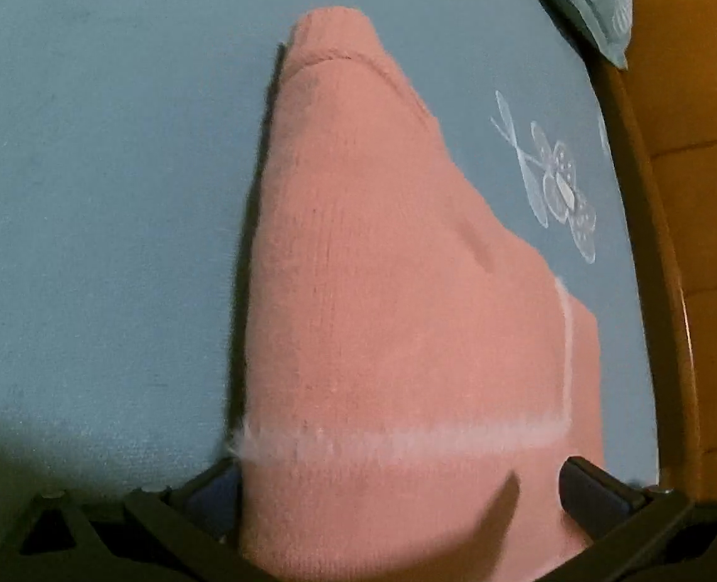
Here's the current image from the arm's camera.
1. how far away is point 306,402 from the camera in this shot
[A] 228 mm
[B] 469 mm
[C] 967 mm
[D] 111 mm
[D] 111 mm
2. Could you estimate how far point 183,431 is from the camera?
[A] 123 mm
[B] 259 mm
[A] 123 mm
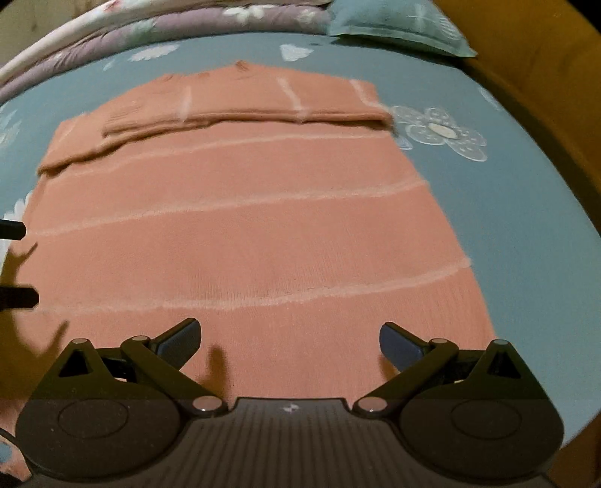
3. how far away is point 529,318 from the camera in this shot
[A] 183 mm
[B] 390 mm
[A] 183 mm
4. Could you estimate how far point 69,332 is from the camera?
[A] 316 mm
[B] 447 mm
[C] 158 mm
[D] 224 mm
[C] 158 mm
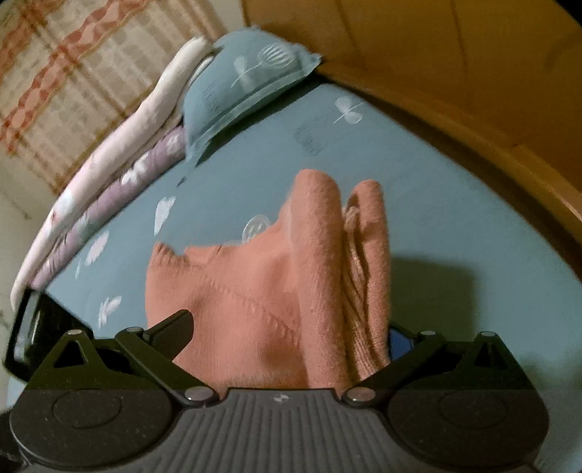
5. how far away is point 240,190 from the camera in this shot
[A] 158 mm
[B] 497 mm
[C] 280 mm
[B] 497 mm
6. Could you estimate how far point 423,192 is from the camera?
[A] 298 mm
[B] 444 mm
[A] 298 mm
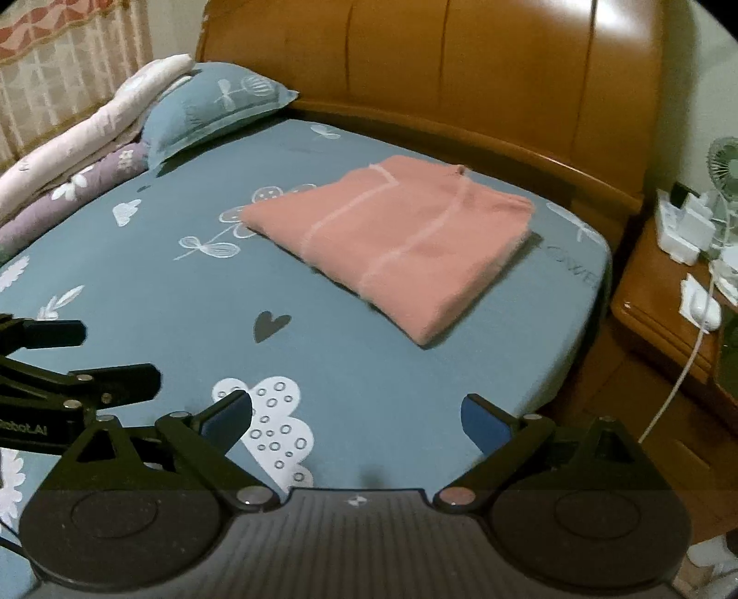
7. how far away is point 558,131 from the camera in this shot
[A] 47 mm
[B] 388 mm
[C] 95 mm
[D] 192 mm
[B] 388 mm
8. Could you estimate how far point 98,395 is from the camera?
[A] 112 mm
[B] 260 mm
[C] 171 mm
[A] 112 mm
